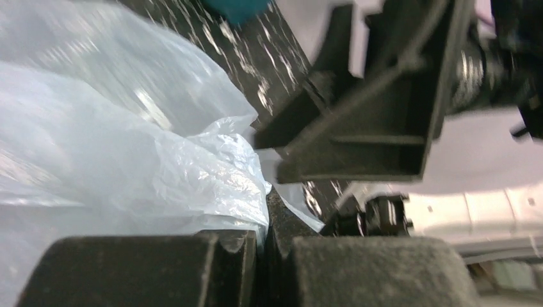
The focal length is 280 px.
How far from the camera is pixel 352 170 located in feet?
0.514

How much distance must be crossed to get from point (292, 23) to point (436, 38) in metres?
0.679

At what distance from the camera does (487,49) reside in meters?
0.171

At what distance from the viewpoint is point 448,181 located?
67.8cm

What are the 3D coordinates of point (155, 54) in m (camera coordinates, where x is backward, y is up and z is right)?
(-0.414, 0.153, -0.166)

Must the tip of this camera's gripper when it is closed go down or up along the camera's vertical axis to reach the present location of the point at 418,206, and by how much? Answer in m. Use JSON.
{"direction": "down", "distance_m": 0.063}

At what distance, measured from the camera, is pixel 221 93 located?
0.469m

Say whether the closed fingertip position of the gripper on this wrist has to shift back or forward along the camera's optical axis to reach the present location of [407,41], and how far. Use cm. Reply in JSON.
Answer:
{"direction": "back", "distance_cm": 1.8}

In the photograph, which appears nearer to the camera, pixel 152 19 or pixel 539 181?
pixel 152 19

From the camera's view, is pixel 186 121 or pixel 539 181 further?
pixel 539 181

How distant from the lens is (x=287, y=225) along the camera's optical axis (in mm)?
86

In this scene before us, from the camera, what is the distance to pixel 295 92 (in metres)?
0.198

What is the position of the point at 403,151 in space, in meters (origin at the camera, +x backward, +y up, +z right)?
(-0.160, 0.003, 0.079)

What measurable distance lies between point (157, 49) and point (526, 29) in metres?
0.417

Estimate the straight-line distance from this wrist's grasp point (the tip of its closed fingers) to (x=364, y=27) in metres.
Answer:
0.141

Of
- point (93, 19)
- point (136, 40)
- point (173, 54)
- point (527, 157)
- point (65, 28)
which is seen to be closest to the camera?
point (65, 28)

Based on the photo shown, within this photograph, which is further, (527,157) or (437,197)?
(527,157)

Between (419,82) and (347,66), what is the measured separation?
67 millimetres

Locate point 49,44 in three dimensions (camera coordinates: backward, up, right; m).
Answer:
(-0.324, 0.133, -0.257)

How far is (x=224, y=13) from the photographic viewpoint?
0.544 m

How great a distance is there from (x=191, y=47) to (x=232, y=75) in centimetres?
9.0

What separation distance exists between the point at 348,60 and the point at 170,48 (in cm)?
32.5

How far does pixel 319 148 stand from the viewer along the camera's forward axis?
147 mm

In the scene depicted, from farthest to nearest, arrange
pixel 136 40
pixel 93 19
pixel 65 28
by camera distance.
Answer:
pixel 136 40 > pixel 93 19 > pixel 65 28

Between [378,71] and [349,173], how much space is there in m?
0.056

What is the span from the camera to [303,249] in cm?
3.4

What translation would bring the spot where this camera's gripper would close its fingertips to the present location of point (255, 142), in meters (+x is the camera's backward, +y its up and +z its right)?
(-0.051, 0.027, -0.005)
